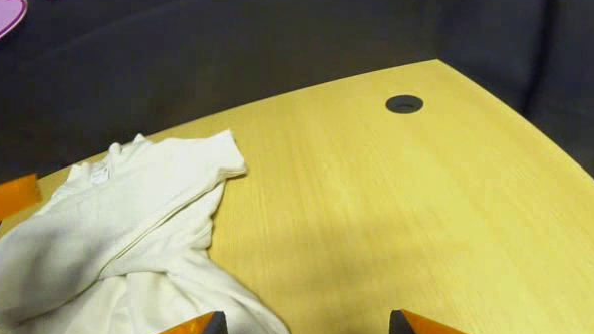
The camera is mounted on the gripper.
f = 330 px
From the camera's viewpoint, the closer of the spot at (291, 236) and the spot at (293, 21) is the spot at (291, 236).
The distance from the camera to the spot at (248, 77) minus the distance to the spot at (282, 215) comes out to 0.187 meters.
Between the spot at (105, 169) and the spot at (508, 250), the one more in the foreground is the spot at (508, 250).
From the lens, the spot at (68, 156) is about 0.561 meters away.
